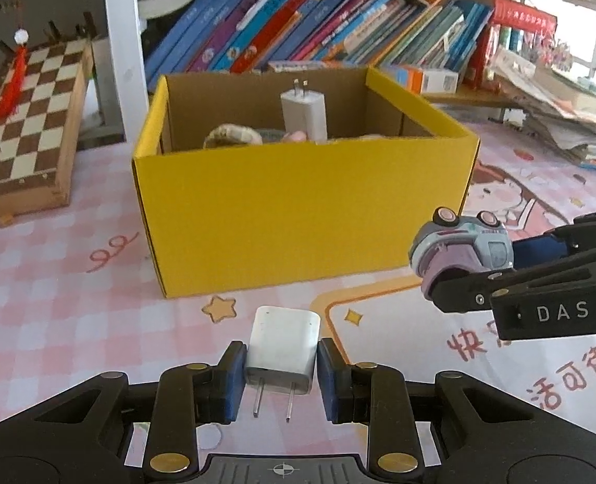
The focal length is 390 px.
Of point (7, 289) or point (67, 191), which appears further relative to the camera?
point (67, 191)

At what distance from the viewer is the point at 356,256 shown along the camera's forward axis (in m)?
0.298

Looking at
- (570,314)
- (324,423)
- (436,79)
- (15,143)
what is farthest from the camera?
(436,79)

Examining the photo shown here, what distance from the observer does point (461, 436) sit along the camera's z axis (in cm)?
6.8

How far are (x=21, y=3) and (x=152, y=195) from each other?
73.2 cm

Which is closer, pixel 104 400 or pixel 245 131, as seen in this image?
pixel 104 400

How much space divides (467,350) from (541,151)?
0.501 meters

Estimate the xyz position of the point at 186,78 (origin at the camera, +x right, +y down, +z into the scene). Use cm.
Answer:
(-11.7, -17.5, 37.9)

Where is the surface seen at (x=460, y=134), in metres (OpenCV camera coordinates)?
(0.126, -0.084, 0.274)

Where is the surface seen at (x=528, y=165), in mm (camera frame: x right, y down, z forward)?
(358, -121, 520)

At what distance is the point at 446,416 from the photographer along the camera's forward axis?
80 millimetres

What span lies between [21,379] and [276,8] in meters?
0.587

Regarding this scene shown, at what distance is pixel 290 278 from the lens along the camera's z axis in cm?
29.8

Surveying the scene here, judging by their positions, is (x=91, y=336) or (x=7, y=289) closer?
(x=91, y=336)

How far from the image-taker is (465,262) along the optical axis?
0.186 metres

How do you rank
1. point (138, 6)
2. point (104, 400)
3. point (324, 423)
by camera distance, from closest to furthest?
point (104, 400), point (324, 423), point (138, 6)

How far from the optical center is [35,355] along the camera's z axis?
0.230m

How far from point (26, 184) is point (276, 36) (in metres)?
0.424

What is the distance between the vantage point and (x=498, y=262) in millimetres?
191

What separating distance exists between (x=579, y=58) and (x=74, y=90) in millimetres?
1001

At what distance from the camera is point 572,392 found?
22.1 centimetres

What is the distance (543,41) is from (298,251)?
835 millimetres

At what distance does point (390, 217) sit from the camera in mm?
282
